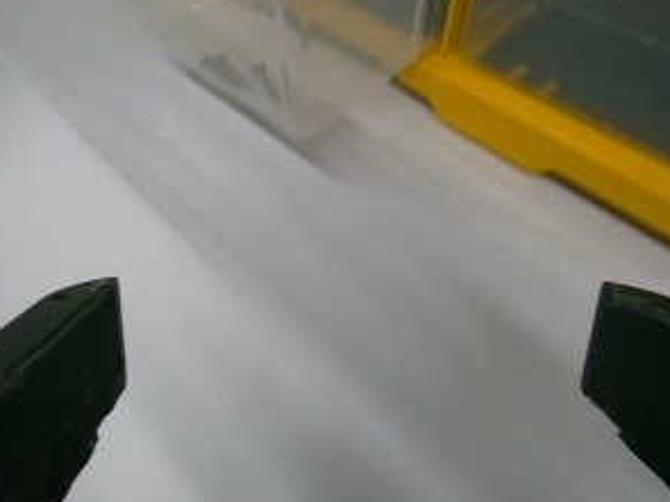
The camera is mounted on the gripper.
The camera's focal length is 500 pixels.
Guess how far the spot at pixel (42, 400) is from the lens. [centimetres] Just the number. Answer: 6
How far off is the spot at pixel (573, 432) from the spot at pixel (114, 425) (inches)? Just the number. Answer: 6
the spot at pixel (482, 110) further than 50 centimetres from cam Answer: No
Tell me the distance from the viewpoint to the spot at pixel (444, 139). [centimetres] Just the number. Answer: 23
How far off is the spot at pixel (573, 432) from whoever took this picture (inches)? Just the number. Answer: 6
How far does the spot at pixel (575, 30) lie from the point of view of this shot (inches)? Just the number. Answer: 7
